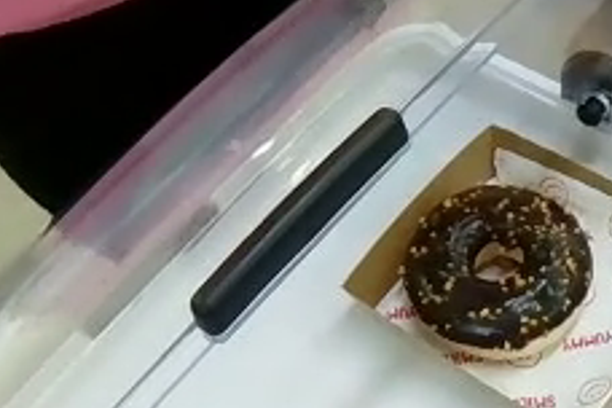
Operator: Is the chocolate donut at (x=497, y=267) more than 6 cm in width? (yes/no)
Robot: yes
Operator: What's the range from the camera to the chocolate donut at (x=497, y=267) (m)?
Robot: 0.48
